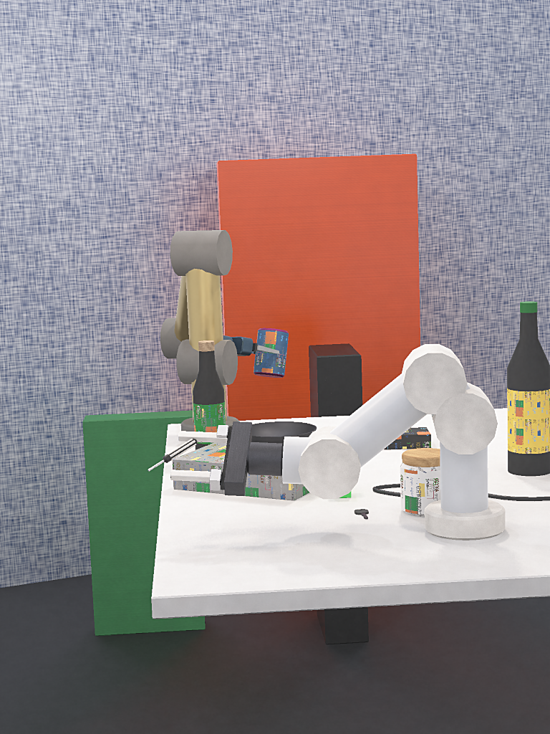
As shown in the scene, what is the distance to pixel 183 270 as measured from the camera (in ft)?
8.40

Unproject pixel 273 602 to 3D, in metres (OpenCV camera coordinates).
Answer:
(-0.002, 0.306, 1.636)

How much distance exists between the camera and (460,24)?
499.5 cm

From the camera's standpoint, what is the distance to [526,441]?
7.184 ft

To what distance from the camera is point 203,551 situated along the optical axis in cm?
181.9

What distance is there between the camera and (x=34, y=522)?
459.8 cm

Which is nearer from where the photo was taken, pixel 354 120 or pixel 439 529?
pixel 439 529

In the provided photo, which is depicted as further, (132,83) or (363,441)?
(132,83)

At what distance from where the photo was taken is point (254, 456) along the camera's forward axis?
6.128ft

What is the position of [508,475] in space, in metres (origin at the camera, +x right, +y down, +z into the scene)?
(0.410, 0.190, 2.208)

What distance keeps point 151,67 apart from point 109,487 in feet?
5.16

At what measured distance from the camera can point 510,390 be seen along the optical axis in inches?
86.52

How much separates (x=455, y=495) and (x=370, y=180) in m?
2.69

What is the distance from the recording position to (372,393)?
450.4 cm

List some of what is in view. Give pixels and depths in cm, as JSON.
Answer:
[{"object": "box", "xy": [412, 439], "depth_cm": 244.9}, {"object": "jar", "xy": [420, 479], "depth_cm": 194.6}]

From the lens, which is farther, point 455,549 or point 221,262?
point 221,262

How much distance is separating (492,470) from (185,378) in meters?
0.69

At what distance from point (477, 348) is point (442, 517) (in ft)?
11.28
